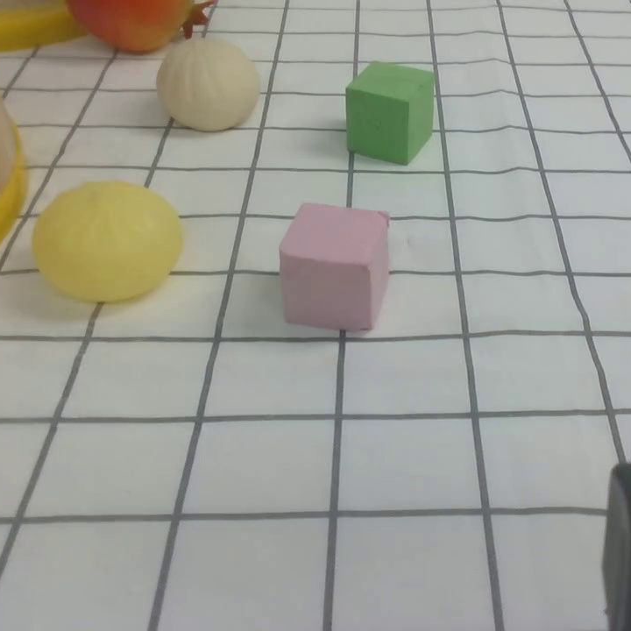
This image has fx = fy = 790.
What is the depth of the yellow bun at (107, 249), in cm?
30.4
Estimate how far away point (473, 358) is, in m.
0.297
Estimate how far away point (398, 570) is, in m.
0.233
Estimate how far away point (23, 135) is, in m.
0.407
